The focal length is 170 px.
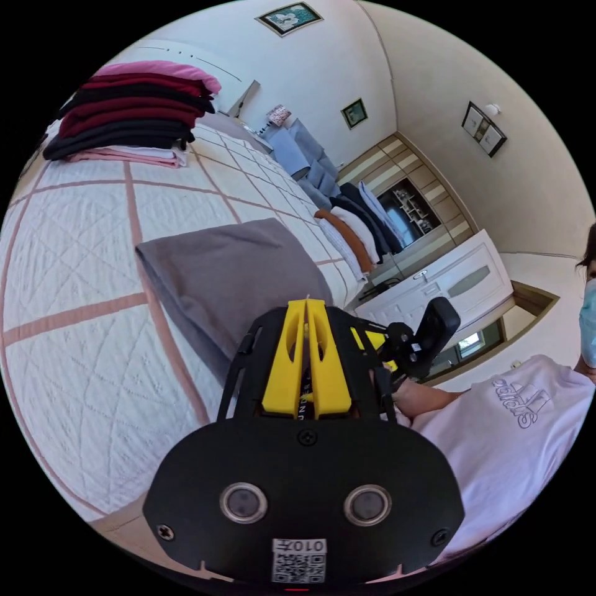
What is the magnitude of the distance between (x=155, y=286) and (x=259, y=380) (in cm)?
16.1

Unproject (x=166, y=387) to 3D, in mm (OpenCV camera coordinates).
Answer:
(-122, 75, 119)

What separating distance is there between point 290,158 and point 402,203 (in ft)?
10.008

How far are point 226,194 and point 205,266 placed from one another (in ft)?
0.827

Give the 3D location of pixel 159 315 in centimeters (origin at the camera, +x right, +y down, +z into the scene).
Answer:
(-13.8, 1.1, 13.9)

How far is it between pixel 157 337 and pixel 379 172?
4747mm

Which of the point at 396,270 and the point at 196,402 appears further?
the point at 396,270

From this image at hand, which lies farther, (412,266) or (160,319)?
(412,266)

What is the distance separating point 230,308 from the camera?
205 mm

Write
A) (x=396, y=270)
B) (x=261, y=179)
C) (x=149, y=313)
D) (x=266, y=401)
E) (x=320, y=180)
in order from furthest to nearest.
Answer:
(x=396, y=270)
(x=320, y=180)
(x=261, y=179)
(x=149, y=313)
(x=266, y=401)

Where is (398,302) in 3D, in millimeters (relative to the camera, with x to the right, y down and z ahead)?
(1378, -30, 2232)

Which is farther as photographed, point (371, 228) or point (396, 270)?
point (396, 270)

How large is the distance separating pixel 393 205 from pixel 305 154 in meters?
2.483

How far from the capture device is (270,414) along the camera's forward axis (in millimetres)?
60

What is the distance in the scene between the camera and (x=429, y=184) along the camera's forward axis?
2.736 meters

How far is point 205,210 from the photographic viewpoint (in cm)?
25.4

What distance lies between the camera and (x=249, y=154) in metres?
0.667

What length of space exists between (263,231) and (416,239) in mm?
4283

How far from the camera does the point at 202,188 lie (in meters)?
0.277

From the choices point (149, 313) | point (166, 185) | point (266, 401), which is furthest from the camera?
point (166, 185)

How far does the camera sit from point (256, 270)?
0.271 meters

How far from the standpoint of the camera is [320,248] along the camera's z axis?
0.609m

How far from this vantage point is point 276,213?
480 millimetres
